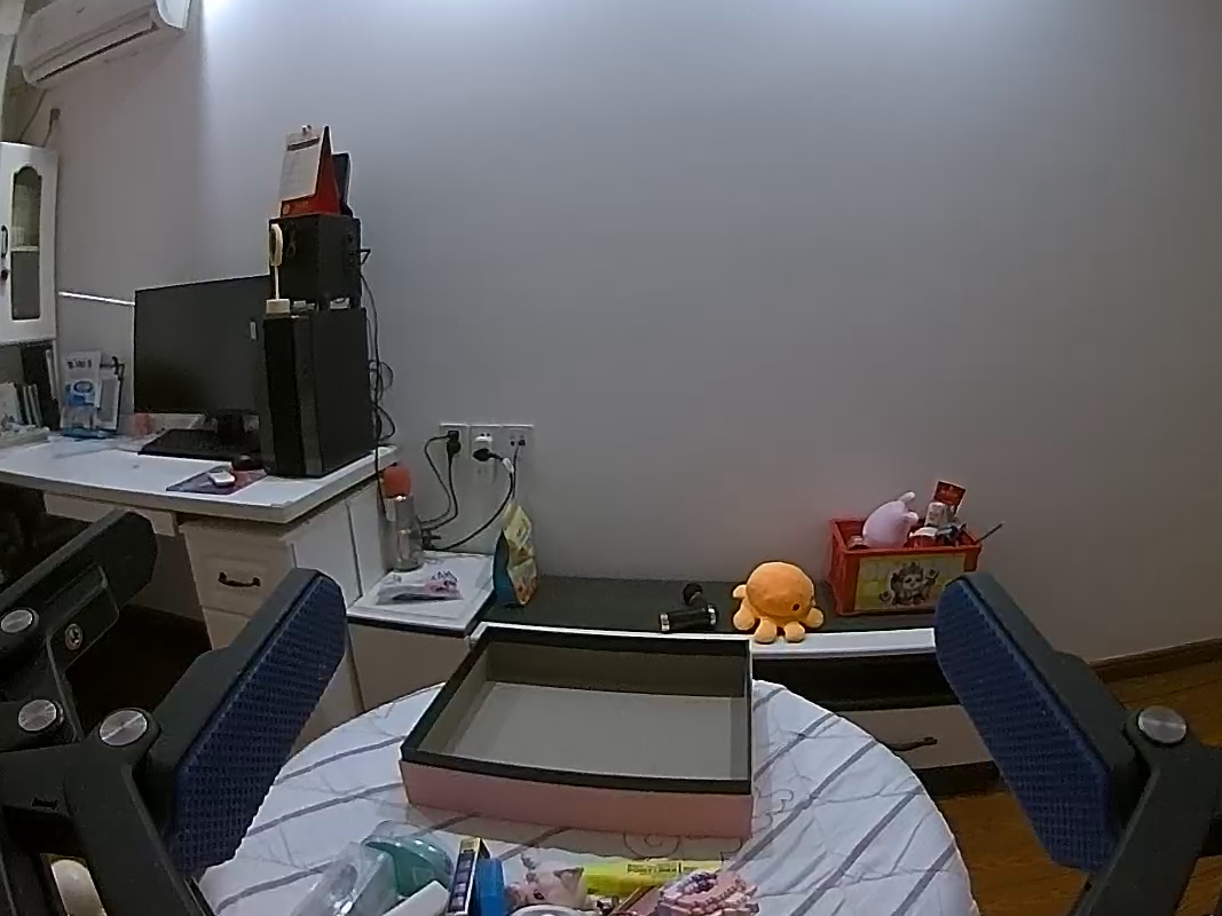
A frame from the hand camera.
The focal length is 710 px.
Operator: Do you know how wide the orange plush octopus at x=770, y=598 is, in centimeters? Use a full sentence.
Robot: The estimated width of the orange plush octopus at x=770, y=598 is 16.4 cm.
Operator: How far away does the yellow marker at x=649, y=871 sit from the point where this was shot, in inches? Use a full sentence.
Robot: The yellow marker at x=649, y=871 lies at roughly 15.7 in from the camera.
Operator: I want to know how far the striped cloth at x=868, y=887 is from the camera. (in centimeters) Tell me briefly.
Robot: The striped cloth at x=868, y=887 sits 36.8 cm from the camera.
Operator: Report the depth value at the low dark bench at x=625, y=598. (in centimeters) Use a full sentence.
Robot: The low dark bench at x=625, y=598 appears at a camera distance of 156.6 cm.
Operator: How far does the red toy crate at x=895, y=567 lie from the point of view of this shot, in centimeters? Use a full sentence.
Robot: The camera is separated from the red toy crate at x=895, y=567 by 140.1 cm.
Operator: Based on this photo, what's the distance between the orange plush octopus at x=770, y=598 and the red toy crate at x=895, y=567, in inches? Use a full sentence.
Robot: The red toy crate at x=895, y=567 lies at a distance from the orange plush octopus at x=770, y=598 of about 11.4 in.
